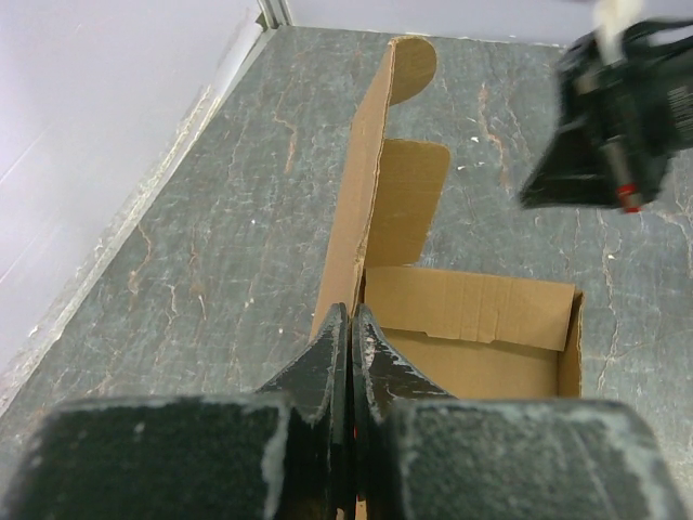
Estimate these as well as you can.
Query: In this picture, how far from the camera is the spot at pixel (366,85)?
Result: approximately 23.6 inches
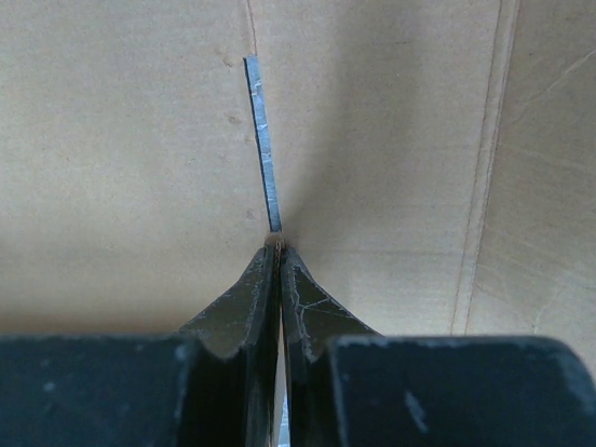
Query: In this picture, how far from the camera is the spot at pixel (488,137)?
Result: approximately 5.0 inches
